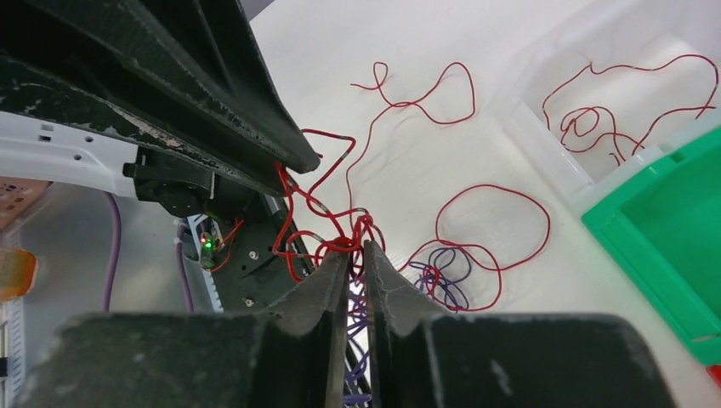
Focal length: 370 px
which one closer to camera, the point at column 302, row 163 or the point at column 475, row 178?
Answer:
the point at column 302, row 163
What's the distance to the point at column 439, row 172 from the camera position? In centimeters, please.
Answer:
around 37.9cm
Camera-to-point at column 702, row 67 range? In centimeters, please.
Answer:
around 31.1cm
